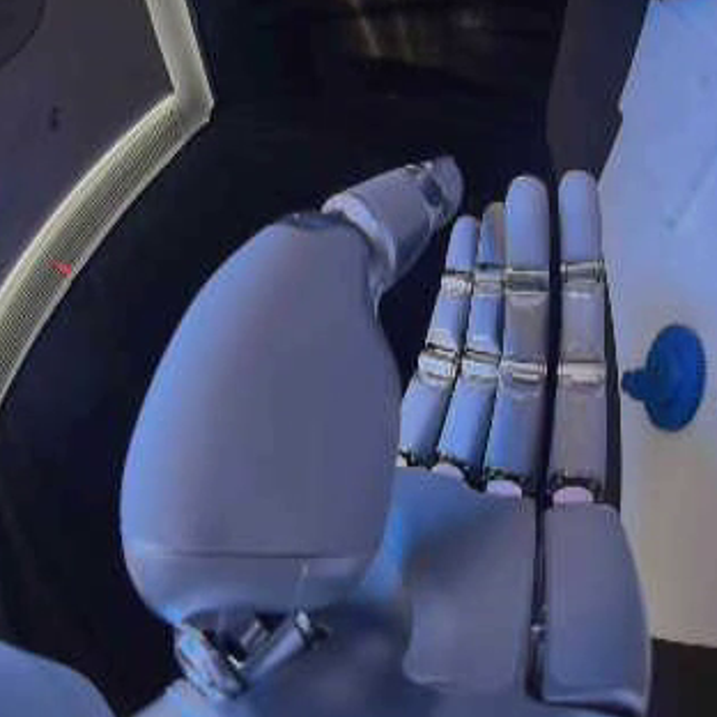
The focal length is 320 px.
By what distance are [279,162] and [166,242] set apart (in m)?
0.479

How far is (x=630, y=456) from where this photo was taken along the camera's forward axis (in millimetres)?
203

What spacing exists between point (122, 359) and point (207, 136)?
34.95 inches

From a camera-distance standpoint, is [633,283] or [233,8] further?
[233,8]

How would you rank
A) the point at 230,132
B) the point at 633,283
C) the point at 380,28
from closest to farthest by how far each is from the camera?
1. the point at 633,283
2. the point at 380,28
3. the point at 230,132

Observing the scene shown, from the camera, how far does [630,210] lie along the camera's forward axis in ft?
0.767

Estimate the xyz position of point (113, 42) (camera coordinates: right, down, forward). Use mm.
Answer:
(-1136, -1058, 832)

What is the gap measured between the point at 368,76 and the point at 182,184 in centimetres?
82.9

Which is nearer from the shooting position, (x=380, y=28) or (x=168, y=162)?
(x=380, y=28)

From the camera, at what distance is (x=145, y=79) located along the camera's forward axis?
1.005m

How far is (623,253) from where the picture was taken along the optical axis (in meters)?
0.246

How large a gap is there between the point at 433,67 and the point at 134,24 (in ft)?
4.570

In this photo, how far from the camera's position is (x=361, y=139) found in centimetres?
96.1

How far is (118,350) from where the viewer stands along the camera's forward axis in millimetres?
858

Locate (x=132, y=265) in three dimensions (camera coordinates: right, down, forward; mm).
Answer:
(-850, -241, 970)

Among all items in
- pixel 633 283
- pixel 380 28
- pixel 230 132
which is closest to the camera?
pixel 633 283

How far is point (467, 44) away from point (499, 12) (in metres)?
0.137

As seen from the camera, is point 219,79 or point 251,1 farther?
point 219,79

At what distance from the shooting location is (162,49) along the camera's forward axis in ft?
3.315

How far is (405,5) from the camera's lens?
725 millimetres

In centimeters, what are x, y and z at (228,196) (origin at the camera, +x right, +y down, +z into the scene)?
(-47.2, -44.9, 99.7)

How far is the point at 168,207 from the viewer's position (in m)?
1.044

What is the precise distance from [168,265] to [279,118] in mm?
662
